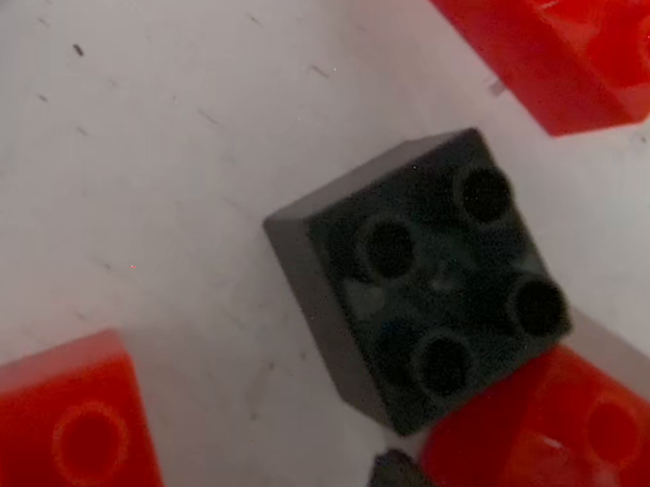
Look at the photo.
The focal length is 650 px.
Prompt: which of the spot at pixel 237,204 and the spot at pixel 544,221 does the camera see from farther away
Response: the spot at pixel 544,221

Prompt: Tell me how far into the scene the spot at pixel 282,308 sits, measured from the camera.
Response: 0.11 m

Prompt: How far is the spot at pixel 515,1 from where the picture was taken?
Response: 0.11 m

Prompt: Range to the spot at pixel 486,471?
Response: 0.11 m

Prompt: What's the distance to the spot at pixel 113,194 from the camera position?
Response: 0.10 m

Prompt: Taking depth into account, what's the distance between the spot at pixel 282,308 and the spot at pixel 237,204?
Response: 0.02 m

